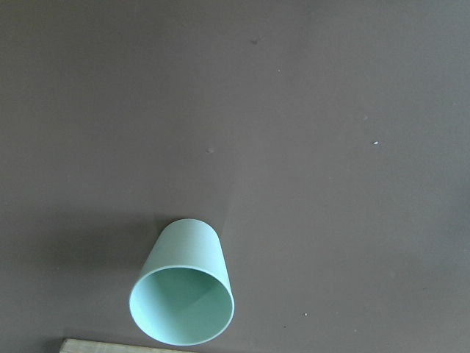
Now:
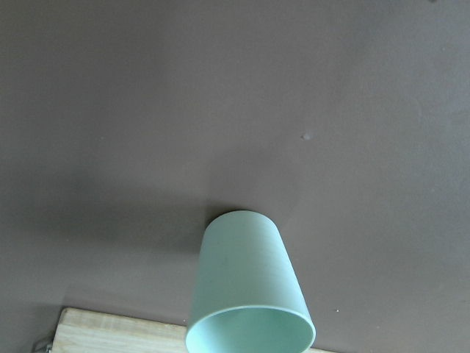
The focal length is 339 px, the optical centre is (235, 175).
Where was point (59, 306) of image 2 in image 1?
[61, 338]
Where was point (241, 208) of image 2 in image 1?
[183, 218]
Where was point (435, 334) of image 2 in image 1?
[420, 334]
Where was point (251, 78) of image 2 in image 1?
[158, 114]
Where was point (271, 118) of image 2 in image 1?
[181, 140]
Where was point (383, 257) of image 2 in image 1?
[321, 248]
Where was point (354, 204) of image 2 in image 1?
[272, 200]
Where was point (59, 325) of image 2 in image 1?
[60, 352]
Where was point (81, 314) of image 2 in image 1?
[79, 343]
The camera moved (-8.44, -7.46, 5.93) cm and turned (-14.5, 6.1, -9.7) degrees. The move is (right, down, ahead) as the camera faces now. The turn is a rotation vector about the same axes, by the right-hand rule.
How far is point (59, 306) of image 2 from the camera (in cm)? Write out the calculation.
Match in image 1: (61, 338)
Lens distortion: small
With the camera's turn undone = (61, 338) rotated by (14.5, -6.1, 9.7) degrees = (10, 216)
Disparity in y = 216 − 306 = -90 px
Pixels from centre = 216 − 175 = 41 px
Depth = (focal length × move down − pixels from centre × move ahead) ÷ disparity = (339 × (-7.46) − 41 × 5.93) ÷ (-90) = (-2528.94 − 243.13) ÷ (-90) = -2772.07 ÷ (-90) = 30.8 cm
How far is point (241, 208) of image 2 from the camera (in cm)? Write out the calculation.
Match in image 1: (183, 218)
Lens distortion: small
With the camera's turn undone = (183, 218) rotated by (14.5, -6.1, 9.7) degrees = (146, 119)
Disparity in x = 146 − 241 = -95 px
Pixels from centre = 146 − 235 = -89 px
Depth = (focal length × move right − pixels from centre × move ahead) ÷ disparity = (339 × (-8.44) − (-89) × 5.93) ÷ (-95) = (-2861.16 − (-527.77)) ÷ (-95) = -2333.39 ÷ (-95) = 24.6 cm
